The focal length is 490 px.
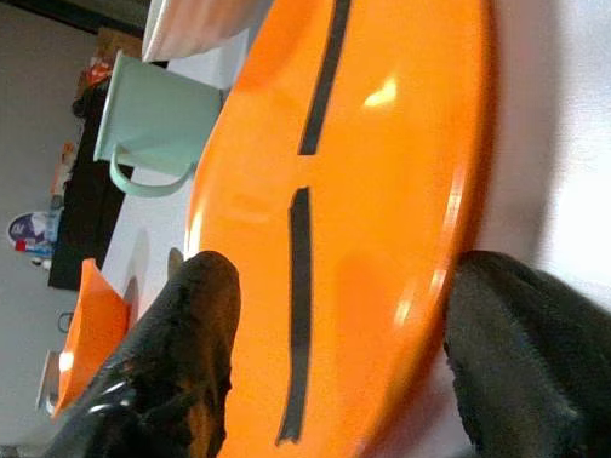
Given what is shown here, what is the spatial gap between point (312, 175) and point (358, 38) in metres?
0.053

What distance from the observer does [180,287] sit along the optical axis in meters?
0.084

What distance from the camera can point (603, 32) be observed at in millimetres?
90

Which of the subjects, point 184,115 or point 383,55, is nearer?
point 383,55

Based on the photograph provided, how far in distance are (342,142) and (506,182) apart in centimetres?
8.3

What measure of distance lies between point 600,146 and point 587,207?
0.036 ft

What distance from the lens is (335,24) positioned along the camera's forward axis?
0.655ft

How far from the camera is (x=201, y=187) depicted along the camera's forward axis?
0.296m

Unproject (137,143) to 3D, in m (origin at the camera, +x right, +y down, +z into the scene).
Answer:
(-0.118, -0.060, 0.344)

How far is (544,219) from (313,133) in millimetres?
121

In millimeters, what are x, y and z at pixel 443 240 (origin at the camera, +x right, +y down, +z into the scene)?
(28, 2, 99)

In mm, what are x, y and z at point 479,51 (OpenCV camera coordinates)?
(37, -38, 105)

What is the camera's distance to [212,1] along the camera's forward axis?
9.44 inches

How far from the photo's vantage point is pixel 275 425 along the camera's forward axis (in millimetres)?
158

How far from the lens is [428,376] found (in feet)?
0.338

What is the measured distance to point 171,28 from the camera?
239 mm

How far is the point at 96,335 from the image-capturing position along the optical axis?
0.545 meters

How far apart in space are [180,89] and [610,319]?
34.8 cm

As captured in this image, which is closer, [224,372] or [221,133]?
[224,372]

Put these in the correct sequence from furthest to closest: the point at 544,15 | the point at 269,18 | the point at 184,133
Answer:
the point at 184,133 > the point at 269,18 > the point at 544,15

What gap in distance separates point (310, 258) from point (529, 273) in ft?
0.330

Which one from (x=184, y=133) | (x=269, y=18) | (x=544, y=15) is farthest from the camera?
(x=184, y=133)

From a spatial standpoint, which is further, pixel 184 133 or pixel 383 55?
pixel 184 133
